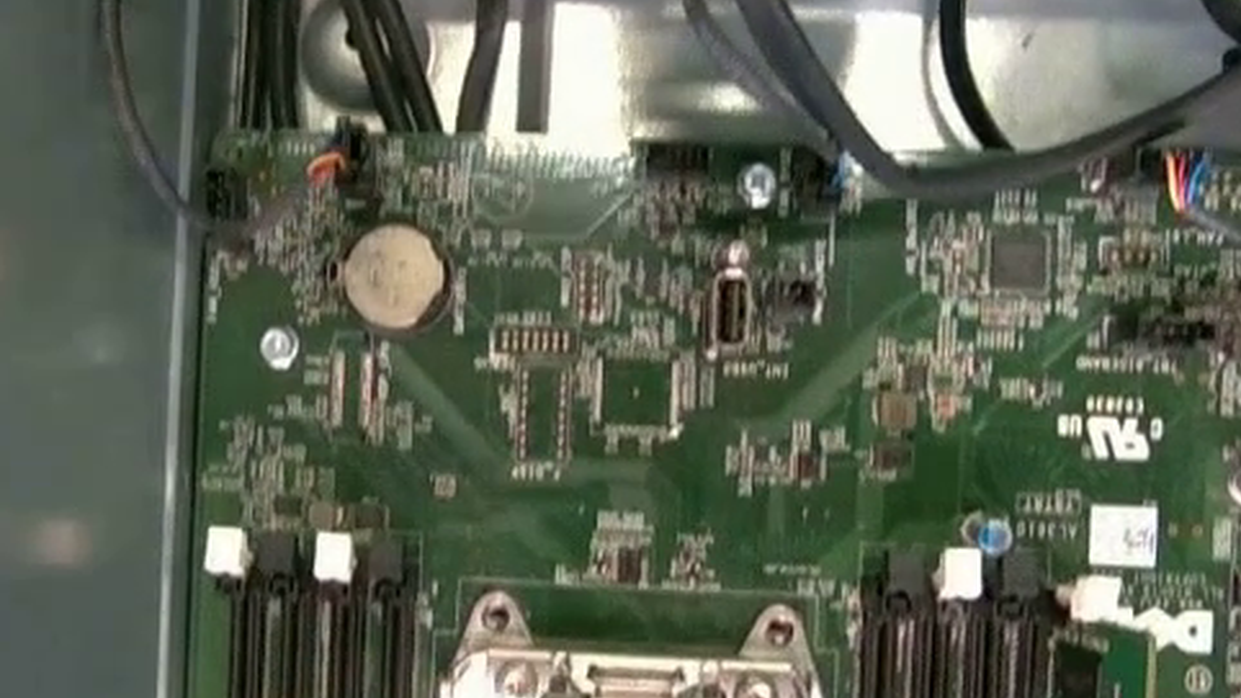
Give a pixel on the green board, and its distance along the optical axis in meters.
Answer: (624, 418), 0.203 meters
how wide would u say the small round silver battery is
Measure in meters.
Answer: about 0.021 meters
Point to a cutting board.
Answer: I can't answer that: there isn't a cutting board in the photo.
